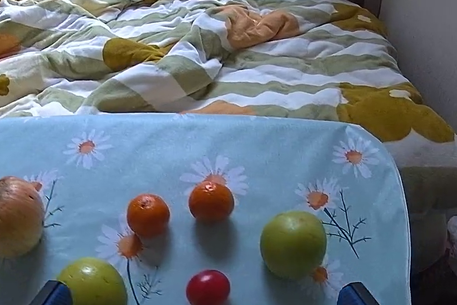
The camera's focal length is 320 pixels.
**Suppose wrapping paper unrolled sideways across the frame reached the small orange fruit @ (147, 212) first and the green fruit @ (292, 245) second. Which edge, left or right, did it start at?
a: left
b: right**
a

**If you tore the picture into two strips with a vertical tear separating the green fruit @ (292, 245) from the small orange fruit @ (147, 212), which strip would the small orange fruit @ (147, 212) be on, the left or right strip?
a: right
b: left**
b

